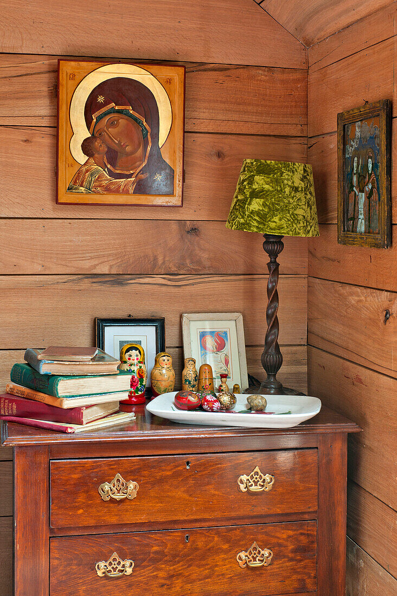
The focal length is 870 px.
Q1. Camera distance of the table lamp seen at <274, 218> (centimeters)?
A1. 203.8 centimeters

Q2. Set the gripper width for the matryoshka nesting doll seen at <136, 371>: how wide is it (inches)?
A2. 2.5 inches

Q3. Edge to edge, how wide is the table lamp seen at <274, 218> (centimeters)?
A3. 21.8 centimeters

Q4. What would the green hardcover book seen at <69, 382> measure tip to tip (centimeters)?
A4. 26.9 centimeters

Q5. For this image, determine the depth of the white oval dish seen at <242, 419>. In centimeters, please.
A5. 193.6 centimeters

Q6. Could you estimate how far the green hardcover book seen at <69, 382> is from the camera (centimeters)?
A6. 193.5 centimeters

